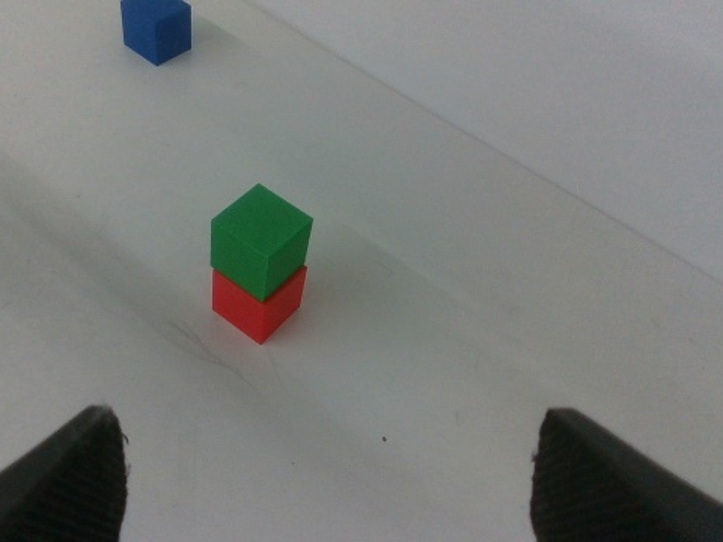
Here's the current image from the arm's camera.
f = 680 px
Query: In this picture, the green cube at (261, 226) is left of the gripper or right?
Result: left
Query: fingertips—the red cube at (258, 316) distance (cm)?
Result: 39.1cm
Query: How far in front of the tool tip does the green cube at (261, 226) sit along the approach axis, ignoring sideways offset (cm)?
Result: 34.2cm
